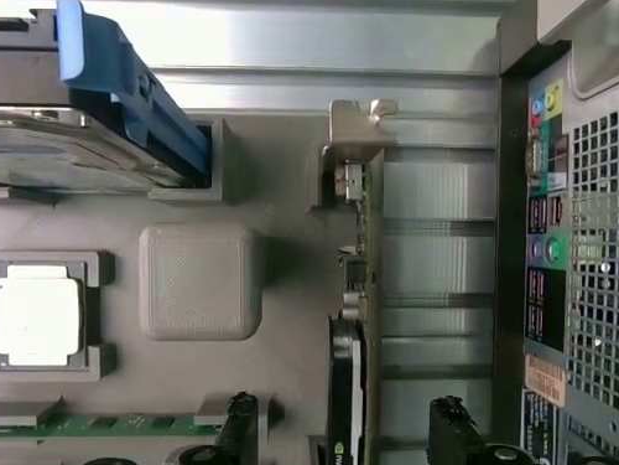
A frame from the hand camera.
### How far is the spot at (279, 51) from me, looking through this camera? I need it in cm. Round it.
27 cm.

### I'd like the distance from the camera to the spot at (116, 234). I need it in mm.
256 mm.

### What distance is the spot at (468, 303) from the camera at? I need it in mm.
265 mm.

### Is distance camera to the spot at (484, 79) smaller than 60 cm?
Yes.

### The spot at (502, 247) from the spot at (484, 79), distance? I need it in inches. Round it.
4 in.

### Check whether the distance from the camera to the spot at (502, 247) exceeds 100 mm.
Yes.

